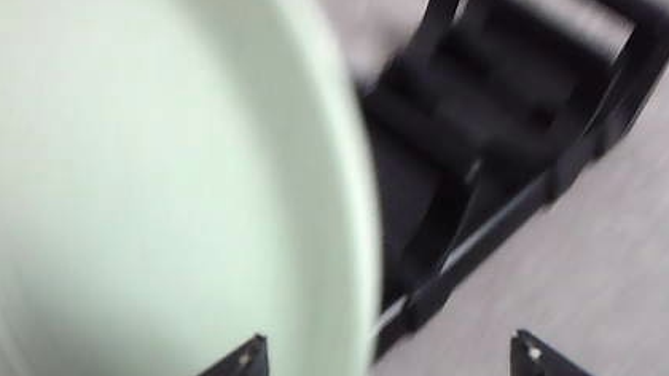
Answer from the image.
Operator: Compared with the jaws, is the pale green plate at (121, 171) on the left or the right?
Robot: left
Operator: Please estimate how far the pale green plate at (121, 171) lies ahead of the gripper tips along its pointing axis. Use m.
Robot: 0.084 m
